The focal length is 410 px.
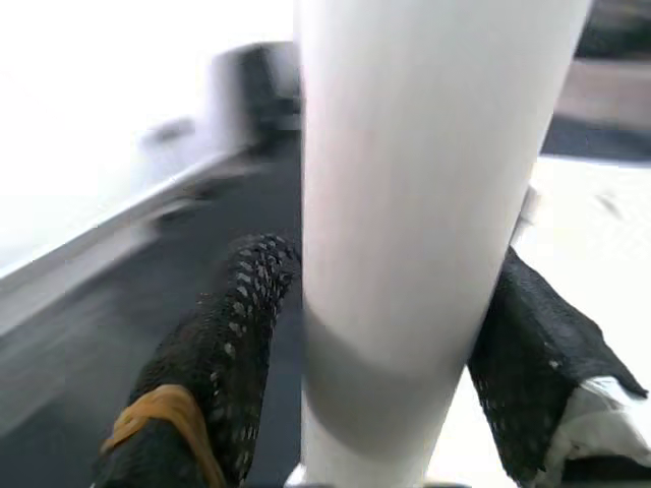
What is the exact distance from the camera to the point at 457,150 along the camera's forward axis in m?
0.049

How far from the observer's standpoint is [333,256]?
0.063 meters

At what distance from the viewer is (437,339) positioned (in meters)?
0.065

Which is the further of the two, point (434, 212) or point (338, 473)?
point (338, 473)

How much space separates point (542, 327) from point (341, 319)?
31mm

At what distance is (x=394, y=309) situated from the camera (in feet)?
0.202

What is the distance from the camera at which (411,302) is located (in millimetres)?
61

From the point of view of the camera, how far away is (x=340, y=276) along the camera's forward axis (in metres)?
0.063

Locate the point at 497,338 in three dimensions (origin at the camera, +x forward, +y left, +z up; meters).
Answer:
(0.070, -0.029, -0.018)

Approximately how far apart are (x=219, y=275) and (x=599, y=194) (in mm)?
394

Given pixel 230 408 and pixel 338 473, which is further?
pixel 338 473

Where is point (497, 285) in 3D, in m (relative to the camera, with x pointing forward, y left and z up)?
(0.071, -0.030, -0.009)

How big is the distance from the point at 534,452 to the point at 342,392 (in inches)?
1.24

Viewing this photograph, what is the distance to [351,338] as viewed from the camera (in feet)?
0.217

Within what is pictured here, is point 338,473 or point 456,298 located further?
point 338,473

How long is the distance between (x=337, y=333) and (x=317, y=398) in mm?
20

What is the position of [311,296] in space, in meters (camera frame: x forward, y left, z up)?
(0.068, 0.003, -0.010)

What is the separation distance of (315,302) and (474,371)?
0.035 m

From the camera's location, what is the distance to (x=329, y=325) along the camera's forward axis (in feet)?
0.222

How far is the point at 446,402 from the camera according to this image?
0.079m

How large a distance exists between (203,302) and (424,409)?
0.045 m
